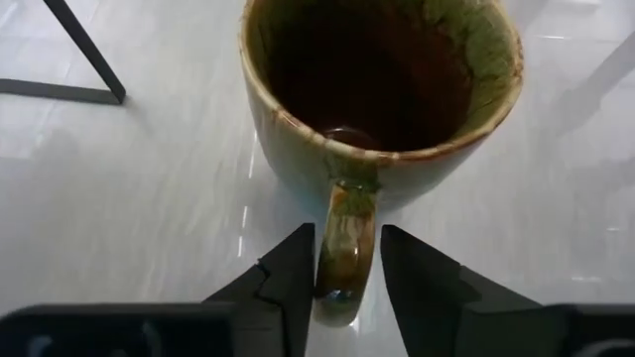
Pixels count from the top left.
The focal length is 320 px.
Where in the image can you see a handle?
[346, 238]

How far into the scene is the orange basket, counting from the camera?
not found

